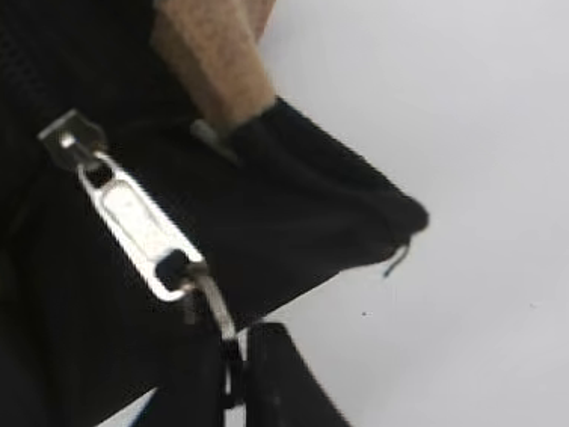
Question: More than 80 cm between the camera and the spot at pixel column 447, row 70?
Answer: No

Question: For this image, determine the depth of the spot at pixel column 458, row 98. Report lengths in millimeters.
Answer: Roughly 328 mm

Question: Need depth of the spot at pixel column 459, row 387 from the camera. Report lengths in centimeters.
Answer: Roughly 32.5 cm

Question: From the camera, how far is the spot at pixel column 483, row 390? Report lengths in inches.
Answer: Roughly 12.9 in

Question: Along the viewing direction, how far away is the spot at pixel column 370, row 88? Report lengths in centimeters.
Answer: Roughly 32.2 cm

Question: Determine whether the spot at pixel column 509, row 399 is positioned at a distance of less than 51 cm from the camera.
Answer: Yes

